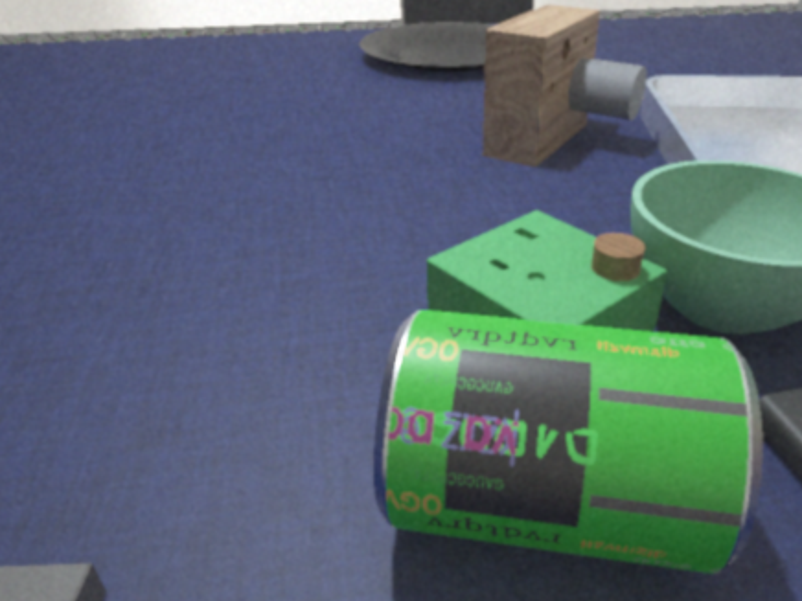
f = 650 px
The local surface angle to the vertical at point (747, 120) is 90 degrees.
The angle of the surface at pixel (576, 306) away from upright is 90 degrees.
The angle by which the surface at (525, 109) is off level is 90 degrees.
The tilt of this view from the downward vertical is 55 degrees.
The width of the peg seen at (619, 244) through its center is 2.2 centimetres.
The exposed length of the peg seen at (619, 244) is 1.2 centimetres.
